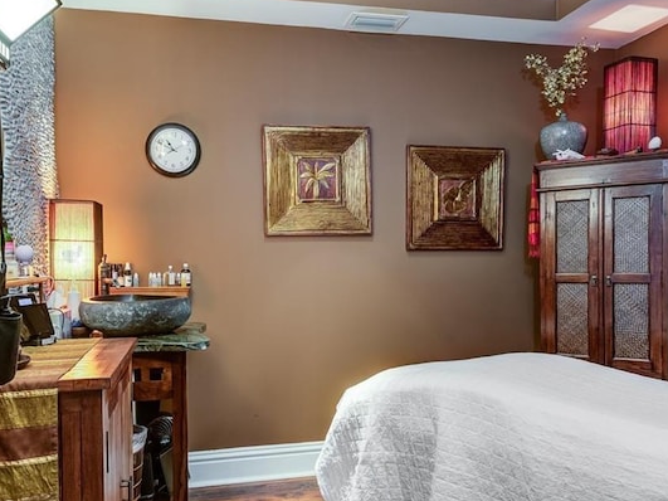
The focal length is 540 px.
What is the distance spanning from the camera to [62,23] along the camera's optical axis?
9.23ft

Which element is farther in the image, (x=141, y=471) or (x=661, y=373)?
(x=661, y=373)

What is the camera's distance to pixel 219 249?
301 centimetres

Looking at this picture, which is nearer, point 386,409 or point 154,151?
point 386,409

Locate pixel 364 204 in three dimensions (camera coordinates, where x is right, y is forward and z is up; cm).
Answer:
(18, 317, 27)

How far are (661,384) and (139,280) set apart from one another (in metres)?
2.42

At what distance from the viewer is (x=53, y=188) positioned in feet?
8.94

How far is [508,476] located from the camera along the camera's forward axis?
4.70 feet

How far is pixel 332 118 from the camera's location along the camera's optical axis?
10.3 ft

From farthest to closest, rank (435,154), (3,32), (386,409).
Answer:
(435,154) → (386,409) → (3,32)

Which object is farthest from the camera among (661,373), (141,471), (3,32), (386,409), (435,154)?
(435,154)

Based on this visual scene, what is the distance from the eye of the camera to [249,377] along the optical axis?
305 cm

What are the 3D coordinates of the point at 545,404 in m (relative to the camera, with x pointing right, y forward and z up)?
(0.60, 1.53, -0.44)

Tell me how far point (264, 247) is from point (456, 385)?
1.60 metres

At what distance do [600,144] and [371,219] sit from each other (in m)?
1.60

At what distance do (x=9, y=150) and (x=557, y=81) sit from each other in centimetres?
298

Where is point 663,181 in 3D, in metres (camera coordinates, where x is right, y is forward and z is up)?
(1.67, 2.74, 0.35)

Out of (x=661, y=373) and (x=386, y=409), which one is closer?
(x=386, y=409)

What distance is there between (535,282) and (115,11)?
2.92m

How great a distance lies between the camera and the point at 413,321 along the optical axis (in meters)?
3.27

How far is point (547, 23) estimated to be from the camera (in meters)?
3.08

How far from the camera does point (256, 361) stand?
10.0ft

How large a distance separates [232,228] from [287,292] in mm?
483
